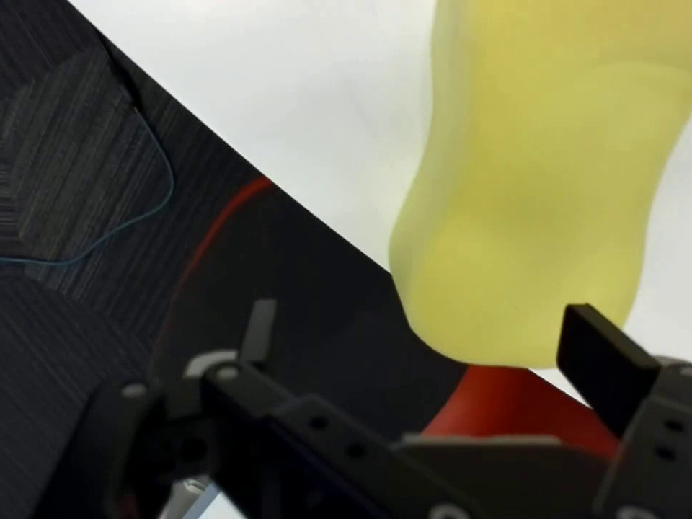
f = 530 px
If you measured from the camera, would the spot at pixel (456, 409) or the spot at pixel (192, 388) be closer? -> the spot at pixel (192, 388)
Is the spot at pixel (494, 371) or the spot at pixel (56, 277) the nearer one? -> the spot at pixel (494, 371)
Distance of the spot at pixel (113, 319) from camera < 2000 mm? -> yes
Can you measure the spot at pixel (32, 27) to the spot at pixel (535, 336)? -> 1078 mm
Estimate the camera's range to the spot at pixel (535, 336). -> 285 mm
